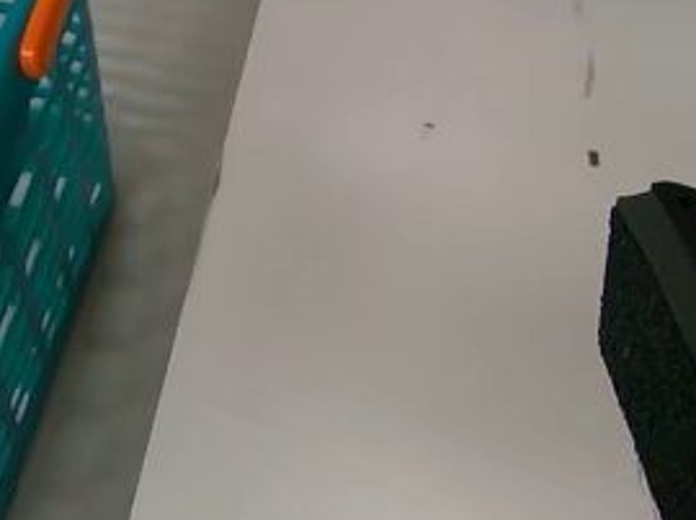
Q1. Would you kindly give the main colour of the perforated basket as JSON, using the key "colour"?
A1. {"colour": "teal"}

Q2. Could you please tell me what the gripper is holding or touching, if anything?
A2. Nothing that can be clearly seen

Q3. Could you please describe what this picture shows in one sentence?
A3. A pale, flat surface with a few dark marks fills the middle of the view, with part of a teal perforated basket with an orange piece on the left and a dark, rough-textured object at the right edge.

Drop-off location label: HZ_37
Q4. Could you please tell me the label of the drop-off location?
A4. HZ_37

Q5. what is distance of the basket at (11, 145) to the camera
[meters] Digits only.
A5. 0.318

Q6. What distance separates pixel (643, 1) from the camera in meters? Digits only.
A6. 0.381

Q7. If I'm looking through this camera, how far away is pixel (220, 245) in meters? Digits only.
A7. 0.334

